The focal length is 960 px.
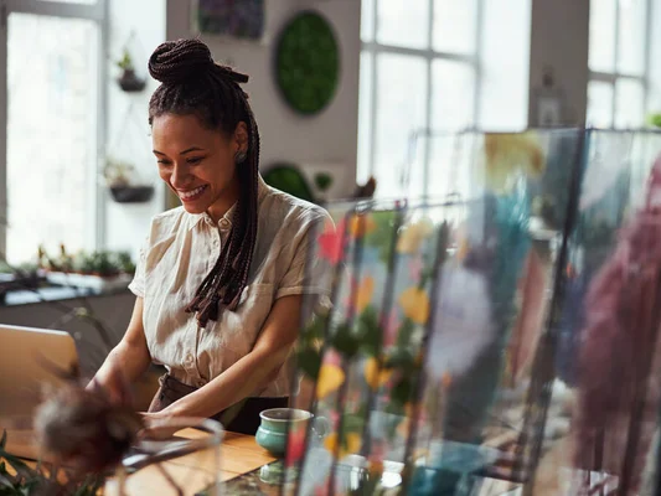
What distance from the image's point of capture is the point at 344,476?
78 centimetres

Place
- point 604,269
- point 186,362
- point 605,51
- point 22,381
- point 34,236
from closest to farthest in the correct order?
point 604,269 → point 22,381 → point 186,362 → point 34,236 → point 605,51

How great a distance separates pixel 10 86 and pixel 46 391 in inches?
127

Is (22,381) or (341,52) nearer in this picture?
(22,381)

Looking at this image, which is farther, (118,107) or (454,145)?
(118,107)

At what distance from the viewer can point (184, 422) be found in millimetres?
753

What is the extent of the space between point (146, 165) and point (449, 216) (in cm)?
327

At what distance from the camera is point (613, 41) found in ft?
25.2

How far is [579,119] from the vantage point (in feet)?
23.1

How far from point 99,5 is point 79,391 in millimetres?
3533

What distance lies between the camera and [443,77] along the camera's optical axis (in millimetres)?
6080

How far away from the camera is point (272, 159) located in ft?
14.8

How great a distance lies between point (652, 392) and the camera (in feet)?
2.29

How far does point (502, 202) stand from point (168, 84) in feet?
4.32

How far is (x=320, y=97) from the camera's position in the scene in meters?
4.80

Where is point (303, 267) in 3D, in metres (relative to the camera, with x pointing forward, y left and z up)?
(2.01, 0.06, -0.04)

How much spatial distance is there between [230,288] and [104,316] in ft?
5.88

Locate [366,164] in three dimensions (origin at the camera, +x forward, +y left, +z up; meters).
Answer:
(5.50, -0.21, 0.48)

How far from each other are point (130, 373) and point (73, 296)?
1451 mm

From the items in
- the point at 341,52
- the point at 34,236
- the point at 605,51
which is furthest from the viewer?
the point at 605,51

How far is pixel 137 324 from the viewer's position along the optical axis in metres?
2.17

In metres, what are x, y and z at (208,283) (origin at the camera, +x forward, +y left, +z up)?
(2.06, 0.26, -0.08)
